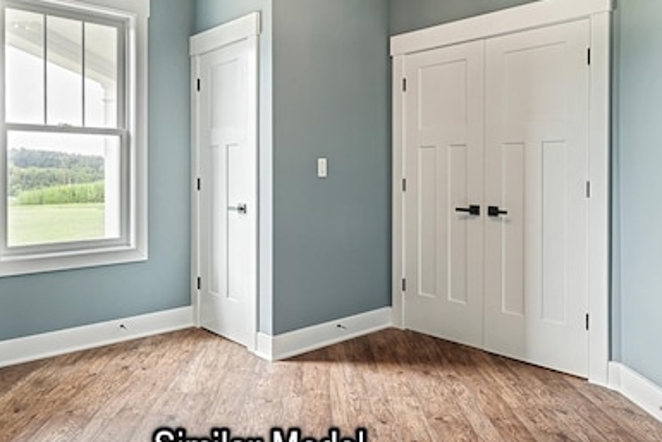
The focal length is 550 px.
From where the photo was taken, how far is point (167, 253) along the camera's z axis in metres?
3.85

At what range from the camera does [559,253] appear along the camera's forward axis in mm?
3400

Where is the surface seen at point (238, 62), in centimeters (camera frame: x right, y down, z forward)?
(-62, -106, 353)

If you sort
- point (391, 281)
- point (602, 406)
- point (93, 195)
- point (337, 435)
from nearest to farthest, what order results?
point (337, 435)
point (602, 406)
point (93, 195)
point (391, 281)

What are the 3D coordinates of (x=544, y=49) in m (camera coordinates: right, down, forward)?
(1.22, -1.01, 3.36)

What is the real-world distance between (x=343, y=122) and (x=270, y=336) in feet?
4.95

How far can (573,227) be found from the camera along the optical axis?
3335 millimetres

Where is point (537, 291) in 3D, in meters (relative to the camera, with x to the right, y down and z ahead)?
(1.20, 0.41, 3.51)

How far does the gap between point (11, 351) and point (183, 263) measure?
1292 mm

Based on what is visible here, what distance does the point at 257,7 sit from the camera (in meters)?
3.36

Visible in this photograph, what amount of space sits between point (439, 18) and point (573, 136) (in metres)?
1.22

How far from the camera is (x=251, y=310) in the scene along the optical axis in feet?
11.6

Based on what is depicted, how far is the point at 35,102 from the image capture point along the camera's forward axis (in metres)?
3.12

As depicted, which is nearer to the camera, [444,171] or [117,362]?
[117,362]

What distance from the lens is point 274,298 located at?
3.40 m

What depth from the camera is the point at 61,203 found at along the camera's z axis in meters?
3.30

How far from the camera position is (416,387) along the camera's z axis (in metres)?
3.08

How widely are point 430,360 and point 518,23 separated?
83.0 inches

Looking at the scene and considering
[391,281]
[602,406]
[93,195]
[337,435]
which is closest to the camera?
[337,435]

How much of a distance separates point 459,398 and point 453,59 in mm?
2135

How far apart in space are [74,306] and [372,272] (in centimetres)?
207

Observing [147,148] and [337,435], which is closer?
[337,435]
